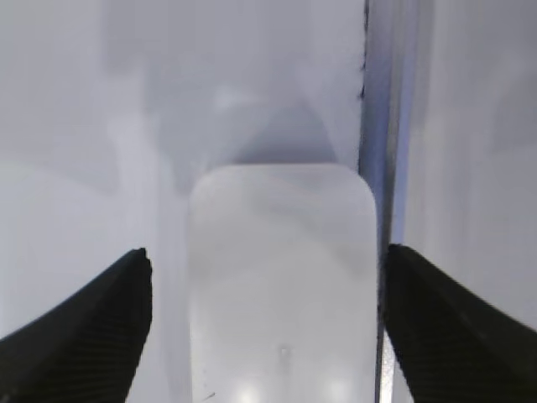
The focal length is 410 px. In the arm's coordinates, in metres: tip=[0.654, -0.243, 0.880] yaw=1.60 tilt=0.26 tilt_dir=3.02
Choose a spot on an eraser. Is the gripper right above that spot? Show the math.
Eraser: at (280, 285)
Where the gripper would land: (263, 251)
Gap right in the image ≈ 0.006 m
Gap up in the image ≈ -0.012 m
Image right, in the arm's axes = (cos(yaw), sin(yaw)) = (cos(1.60), sin(1.60)) = (-0.029, 1.000)
Image up, in the arm's axes = (-sin(yaw), cos(yaw)) = (-1.000, -0.029)
Move = gap right × image right + gap up × image up = 0.006 × (-0.029, 1.000) + (-0.012) × (-1.000, -0.029) = (0.012, 0.006) m
Target = tip + move = (0.654, -0.243) + (0.012, 0.006) = (0.666, -0.237) m
Distance to move = √(0.012² + 0.006²) = 0.013 m
Lined up (within 0.02 m)? 0.013 < 0.02, so yes
